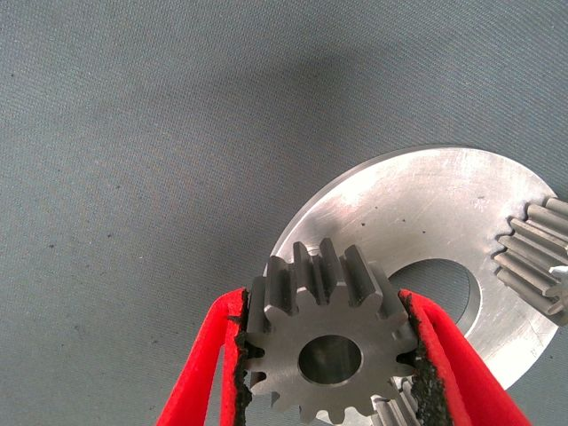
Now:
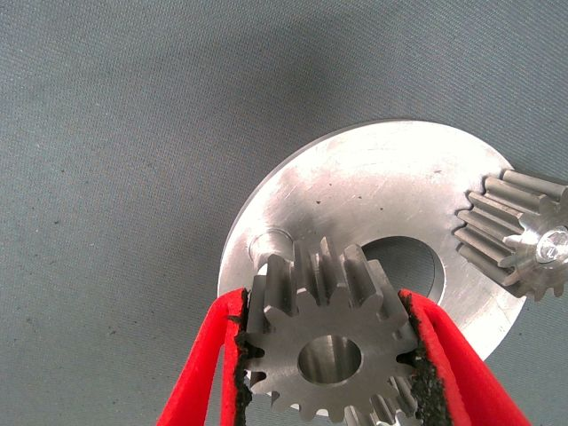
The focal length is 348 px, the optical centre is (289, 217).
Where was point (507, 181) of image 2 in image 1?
[549, 209]
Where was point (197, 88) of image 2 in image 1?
[252, 110]
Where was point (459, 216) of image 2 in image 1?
[499, 241]
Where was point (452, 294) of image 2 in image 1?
[487, 316]
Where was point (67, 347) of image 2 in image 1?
[111, 354]
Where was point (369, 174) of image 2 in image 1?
[414, 198]
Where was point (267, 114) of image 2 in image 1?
[317, 137]
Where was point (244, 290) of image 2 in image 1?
on the gripper
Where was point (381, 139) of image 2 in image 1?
[428, 165]
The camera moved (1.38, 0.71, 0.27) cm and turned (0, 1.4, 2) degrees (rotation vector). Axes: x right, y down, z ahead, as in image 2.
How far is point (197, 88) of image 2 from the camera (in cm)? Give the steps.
Match in image 1: (252, 110)
Lens distortion: small
Corrected for the turn = (252, 110) rotated by (0, -1.4, -2) degrees = (240, 111)
Disparity in x = 240 − 197 = 43 px
Pixels from centre = 240 − 289 = -49 px
Depth = (focal length × move right − pixels from centre × move ahead) ÷ disparity = (348 × 1.38 − (-49) × 0.27) ÷ 43 = (480.24 − (-13.23)) ÷ 43 = 493.47 ÷ 43 = 11.5 cm
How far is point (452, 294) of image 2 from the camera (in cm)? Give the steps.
Match in image 1: (487, 316)
Lens distortion: small
Corrected for the turn = (487, 316) rotated by (0, -1.4, -2) degrees = (479, 308)
Disparity in x = 479 − 452 = 27 px
Pixels from centre = 479 − 289 = 190 px
Depth = (focal length × move right − pixels from centre × move ahead) ÷ disparity = (348 × 1.38 − 190 × 0.27) ÷ 27 = (480.24 − 51.3) ÷ 27 = 428.94 ÷ 27 = 15.9 cm
